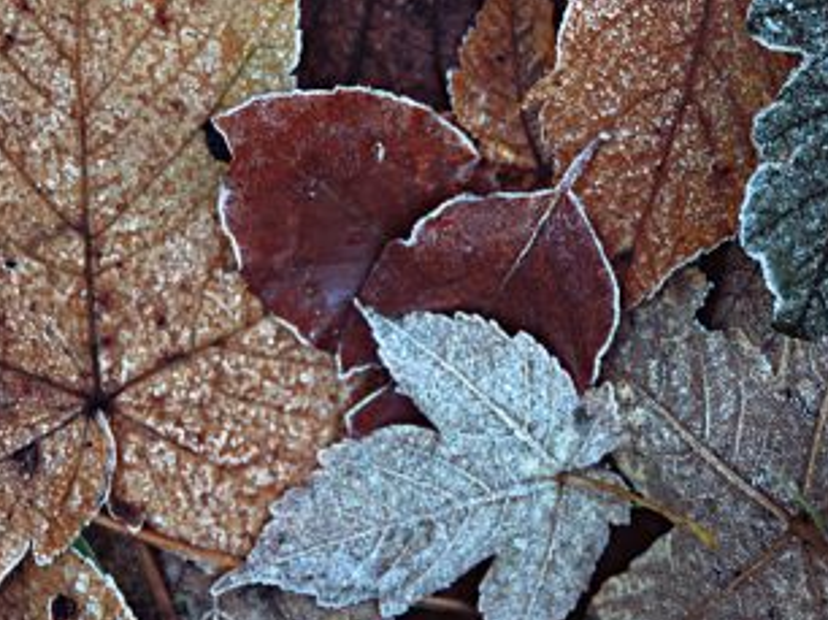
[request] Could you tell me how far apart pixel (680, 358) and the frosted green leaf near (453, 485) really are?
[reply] Straight line: 1.7in.
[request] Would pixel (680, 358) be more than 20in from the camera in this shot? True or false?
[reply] false
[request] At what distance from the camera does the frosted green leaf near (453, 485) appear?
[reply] Roughly 16.1in from the viewpoint.
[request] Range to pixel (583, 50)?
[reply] That's 16.2in.
